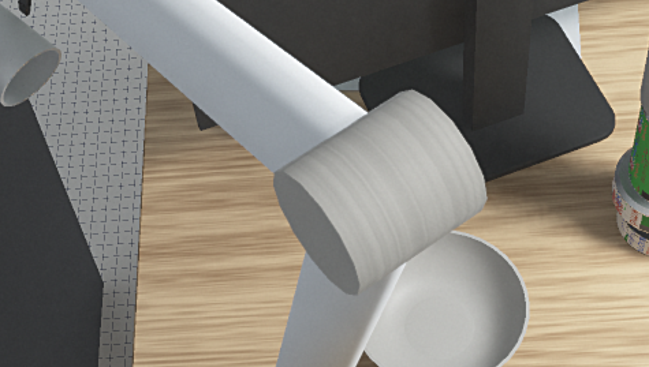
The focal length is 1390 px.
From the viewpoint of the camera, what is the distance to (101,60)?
2613 mm

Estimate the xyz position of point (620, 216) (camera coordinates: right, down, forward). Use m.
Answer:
(0.272, 0.030, 1.266)

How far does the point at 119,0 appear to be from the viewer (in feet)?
2.438

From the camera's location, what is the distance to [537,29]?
4.626ft

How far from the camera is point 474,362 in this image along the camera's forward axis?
3.986 feet

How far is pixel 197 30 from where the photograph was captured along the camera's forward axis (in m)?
0.686

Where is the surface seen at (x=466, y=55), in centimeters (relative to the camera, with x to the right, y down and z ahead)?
(13.1, -11.8, 127.3)

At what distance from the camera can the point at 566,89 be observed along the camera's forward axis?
53.77 inches

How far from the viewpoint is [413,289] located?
1.261 m

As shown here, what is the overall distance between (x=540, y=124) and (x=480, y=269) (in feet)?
0.583

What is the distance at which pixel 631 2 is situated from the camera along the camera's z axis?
1.438 metres

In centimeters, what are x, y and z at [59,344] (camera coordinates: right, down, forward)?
(-38.1, 23.2, 200.6)

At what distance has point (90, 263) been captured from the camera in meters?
2.251

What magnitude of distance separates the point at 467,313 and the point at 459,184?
68.7cm
